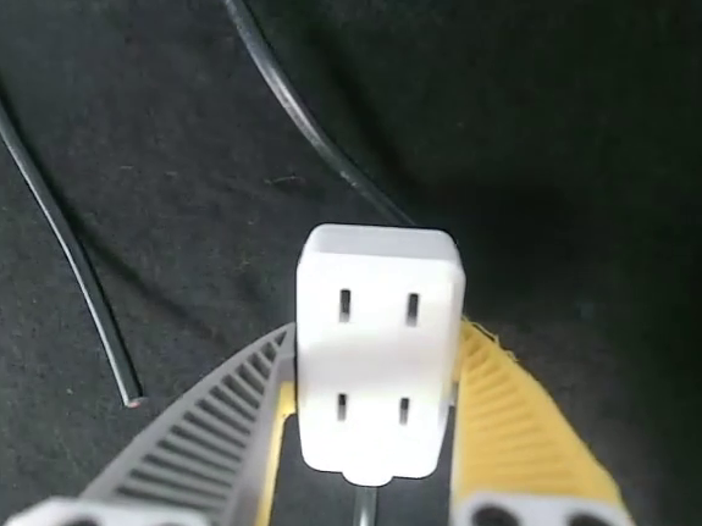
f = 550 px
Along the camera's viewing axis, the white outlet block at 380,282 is 4.0 in out.
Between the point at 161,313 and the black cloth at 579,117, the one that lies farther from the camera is the point at 161,313.
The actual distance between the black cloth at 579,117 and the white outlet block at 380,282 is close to 2.2 in.
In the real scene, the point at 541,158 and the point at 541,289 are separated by 1.2 in, point to point.
